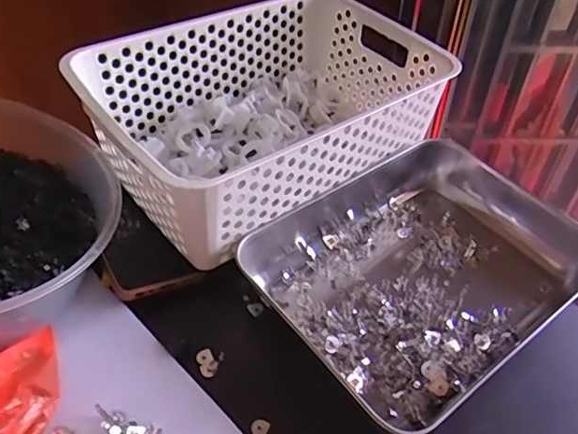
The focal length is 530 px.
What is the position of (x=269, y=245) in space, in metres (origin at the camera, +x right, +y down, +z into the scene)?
(-0.017, 0.024, 0.464)

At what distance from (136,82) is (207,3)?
2.494 ft

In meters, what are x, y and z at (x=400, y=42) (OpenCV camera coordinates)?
(0.112, -0.176, 0.538)

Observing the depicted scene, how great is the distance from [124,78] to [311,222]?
21.6 cm

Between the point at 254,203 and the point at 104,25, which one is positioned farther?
the point at 104,25

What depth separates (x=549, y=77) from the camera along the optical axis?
2.533 ft

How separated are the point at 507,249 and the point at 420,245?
79 millimetres

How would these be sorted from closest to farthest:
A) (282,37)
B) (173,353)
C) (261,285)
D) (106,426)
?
(106,426) < (173,353) < (261,285) < (282,37)

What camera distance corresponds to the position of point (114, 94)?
0.498 m

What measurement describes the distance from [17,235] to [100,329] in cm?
9.2

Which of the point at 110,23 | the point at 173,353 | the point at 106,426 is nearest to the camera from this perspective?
the point at 106,426

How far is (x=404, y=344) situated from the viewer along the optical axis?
397 millimetres

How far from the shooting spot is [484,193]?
1.644 ft

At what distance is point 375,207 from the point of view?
512 millimetres

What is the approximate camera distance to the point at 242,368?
0.398m

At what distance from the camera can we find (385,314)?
1.385 ft

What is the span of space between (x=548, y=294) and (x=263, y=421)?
260 millimetres

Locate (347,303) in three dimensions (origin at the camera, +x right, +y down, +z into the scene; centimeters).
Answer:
(4.8, 7.0, 42.9)

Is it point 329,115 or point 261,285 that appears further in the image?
point 329,115

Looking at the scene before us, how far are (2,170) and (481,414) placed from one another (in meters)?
0.424

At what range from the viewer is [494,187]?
49.2 centimetres

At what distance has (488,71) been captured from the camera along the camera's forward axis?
75.6 centimetres
